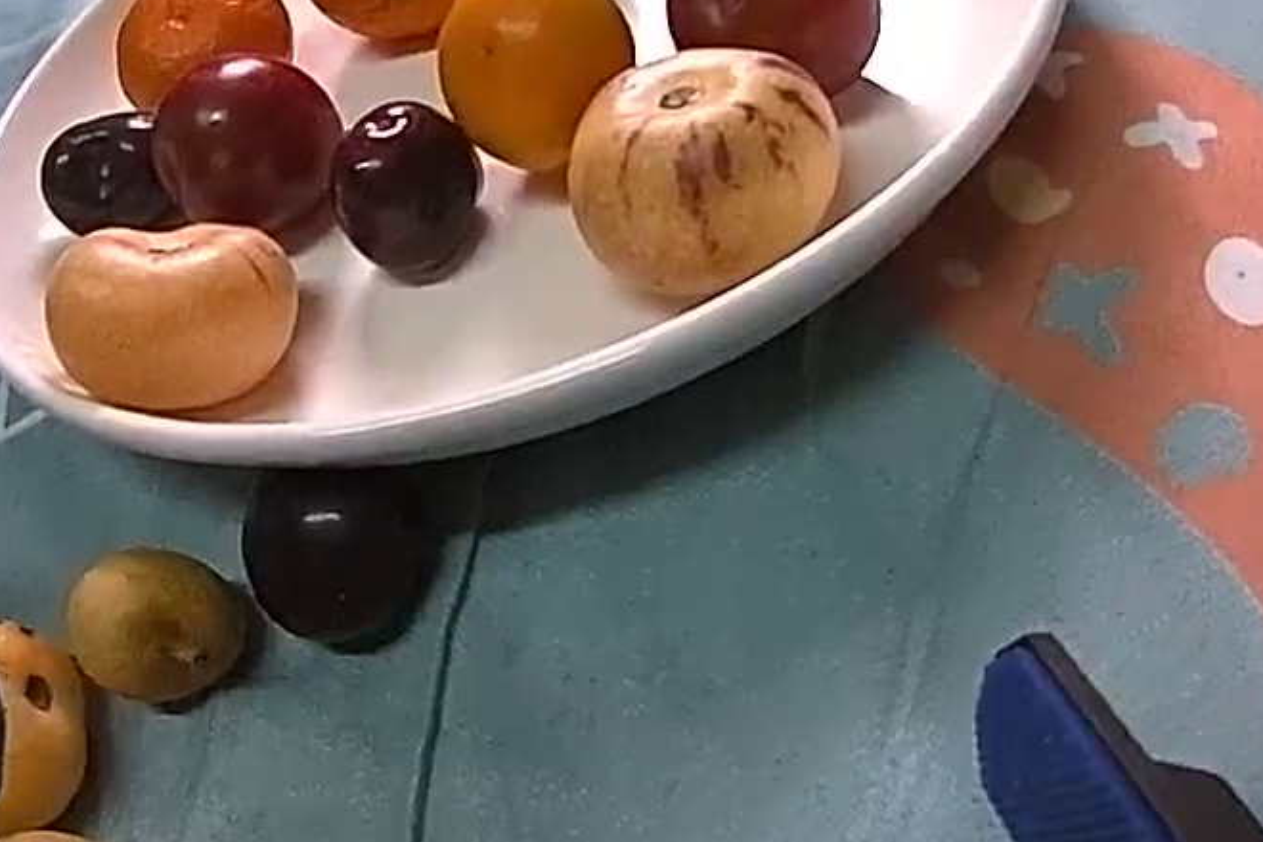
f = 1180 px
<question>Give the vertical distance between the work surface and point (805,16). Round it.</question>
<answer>Its height is 3 cm.</answer>
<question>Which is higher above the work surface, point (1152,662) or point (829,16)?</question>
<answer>It's point (829,16).</answer>
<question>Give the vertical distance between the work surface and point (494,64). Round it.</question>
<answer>Its height is 4 cm.</answer>
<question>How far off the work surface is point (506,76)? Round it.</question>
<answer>It's 3 cm up.</answer>
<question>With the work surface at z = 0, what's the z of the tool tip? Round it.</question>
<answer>The tips are 4 cm up.</answer>
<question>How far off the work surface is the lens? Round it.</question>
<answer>The camera is at 15 cm.</answer>
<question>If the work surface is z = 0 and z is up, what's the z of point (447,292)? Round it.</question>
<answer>It's 0 cm up.</answer>
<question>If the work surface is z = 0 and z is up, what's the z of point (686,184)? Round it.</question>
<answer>Its height is 3 cm.</answer>
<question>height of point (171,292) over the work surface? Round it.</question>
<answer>Its height is 4 cm.</answer>
